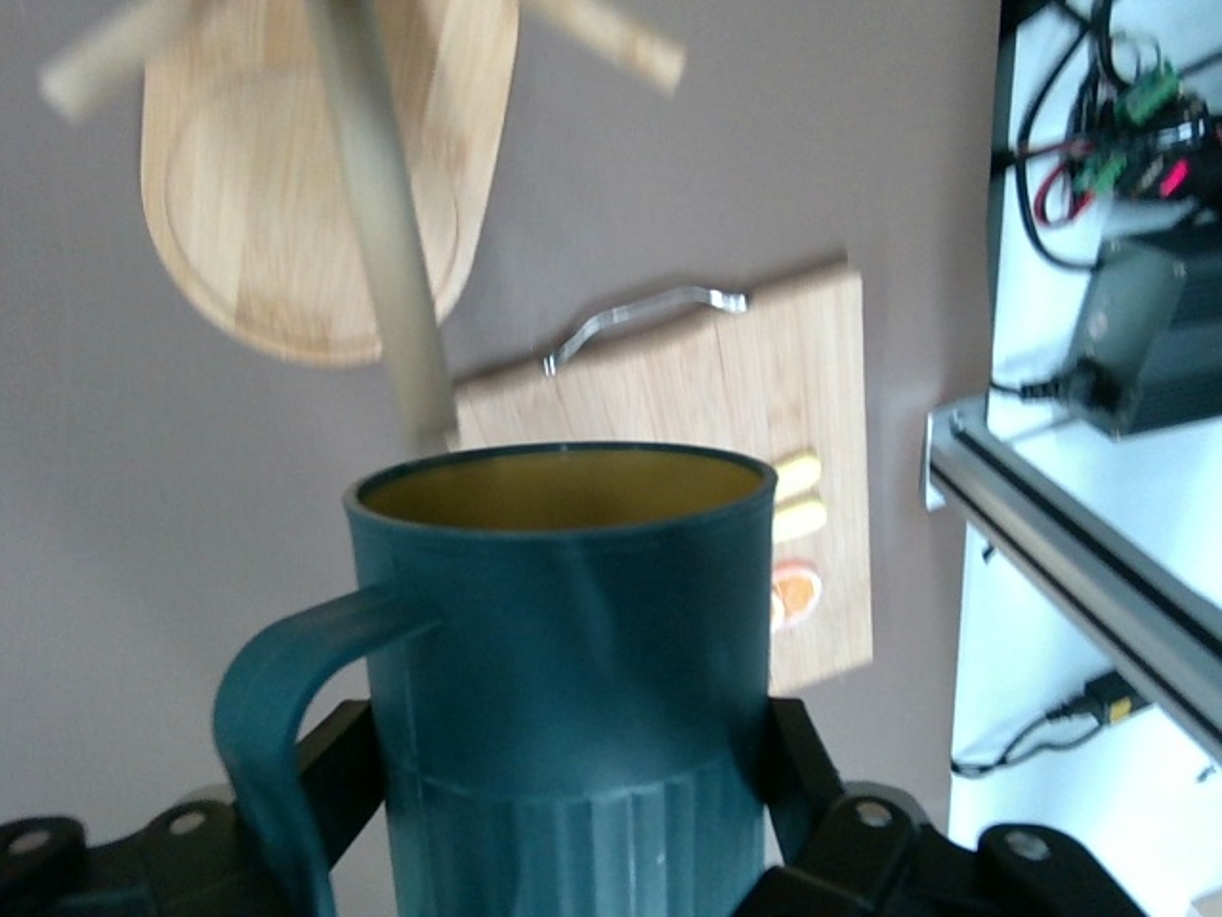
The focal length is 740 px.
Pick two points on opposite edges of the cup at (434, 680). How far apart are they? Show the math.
Actual size ≈ 8.6 cm
Edges: (224, 680), (766, 680)
Size in the image = 766 − 224 = 542 px
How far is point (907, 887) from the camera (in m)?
0.10
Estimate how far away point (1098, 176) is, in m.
0.40
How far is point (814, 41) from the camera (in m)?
0.34
